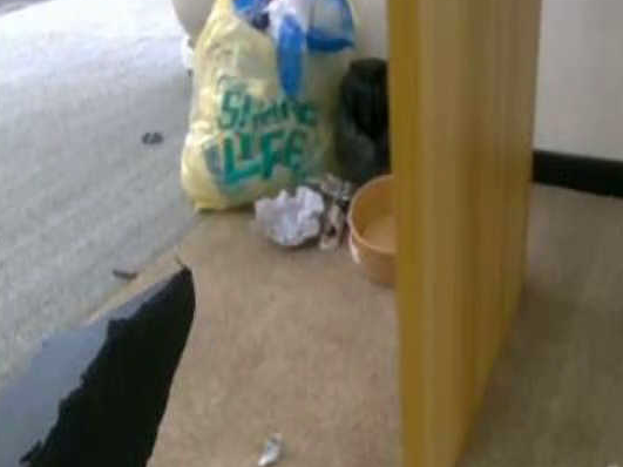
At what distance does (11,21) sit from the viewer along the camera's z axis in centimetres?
280.7

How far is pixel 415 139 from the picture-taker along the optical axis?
1.250 ft

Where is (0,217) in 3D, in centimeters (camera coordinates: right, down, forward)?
(-59.5, -1.9, 117.6)

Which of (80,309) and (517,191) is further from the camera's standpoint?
(80,309)

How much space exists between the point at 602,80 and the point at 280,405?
647mm

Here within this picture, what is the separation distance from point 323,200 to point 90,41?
1667 millimetres

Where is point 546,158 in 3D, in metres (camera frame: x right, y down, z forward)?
(0.415, -0.100, 0.969)

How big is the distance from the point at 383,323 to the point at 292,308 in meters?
0.136

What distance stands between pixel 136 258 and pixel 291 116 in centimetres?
31.5

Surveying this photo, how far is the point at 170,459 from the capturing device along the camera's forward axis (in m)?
0.631

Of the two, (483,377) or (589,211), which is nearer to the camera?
(483,377)

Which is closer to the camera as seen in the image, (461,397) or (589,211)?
(461,397)

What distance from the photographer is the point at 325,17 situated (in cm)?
92.0

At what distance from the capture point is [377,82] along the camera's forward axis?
3.201ft

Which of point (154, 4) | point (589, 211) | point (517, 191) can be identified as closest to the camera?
point (517, 191)

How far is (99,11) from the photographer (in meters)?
2.780

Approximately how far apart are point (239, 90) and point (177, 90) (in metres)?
0.757

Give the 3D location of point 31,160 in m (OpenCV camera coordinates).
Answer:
(-0.640, -0.123, 1.405)

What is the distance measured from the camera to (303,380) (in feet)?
2.279

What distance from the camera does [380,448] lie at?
0.592 metres

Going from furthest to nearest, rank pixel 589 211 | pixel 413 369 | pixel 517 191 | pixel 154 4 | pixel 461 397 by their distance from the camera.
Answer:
pixel 154 4
pixel 589 211
pixel 517 191
pixel 461 397
pixel 413 369

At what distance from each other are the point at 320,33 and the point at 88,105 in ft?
3.209

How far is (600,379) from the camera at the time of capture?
0.614 meters
